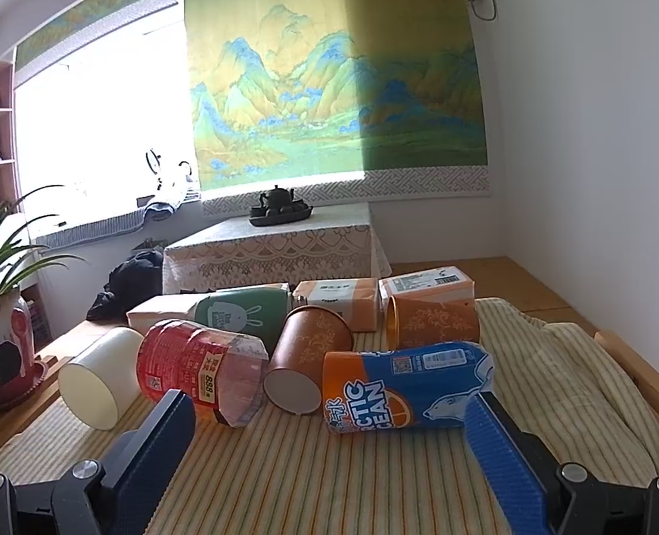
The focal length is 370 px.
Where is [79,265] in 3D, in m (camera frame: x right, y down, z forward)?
(-1.634, -0.043, 2.009)

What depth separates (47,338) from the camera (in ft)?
7.00

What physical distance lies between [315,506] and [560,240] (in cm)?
135.2

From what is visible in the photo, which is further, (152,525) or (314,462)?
(314,462)

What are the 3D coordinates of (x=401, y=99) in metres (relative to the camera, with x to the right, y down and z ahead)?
(0.348, -0.818, 1.630)

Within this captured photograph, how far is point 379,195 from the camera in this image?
1.77 metres

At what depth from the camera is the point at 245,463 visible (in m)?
0.25

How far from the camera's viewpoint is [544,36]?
0.98 metres

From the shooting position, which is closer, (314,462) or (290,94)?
(314,462)

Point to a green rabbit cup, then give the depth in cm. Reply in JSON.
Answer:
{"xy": [246, 318], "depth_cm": 38.4}

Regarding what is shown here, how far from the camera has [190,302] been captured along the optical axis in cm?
49.1

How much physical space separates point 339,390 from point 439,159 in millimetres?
1667

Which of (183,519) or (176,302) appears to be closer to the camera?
(183,519)

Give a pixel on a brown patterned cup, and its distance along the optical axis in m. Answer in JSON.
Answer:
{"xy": [305, 362], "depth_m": 0.295}

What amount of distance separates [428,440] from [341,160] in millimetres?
1628

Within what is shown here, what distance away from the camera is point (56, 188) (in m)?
2.34

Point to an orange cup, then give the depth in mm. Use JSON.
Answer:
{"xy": [431, 319], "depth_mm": 336}

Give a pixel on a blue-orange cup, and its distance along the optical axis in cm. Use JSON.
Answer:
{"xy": [407, 389], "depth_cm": 24.4}

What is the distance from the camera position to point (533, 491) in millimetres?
60

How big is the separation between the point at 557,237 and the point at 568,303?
0.26 metres

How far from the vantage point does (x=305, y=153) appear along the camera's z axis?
5.727 feet
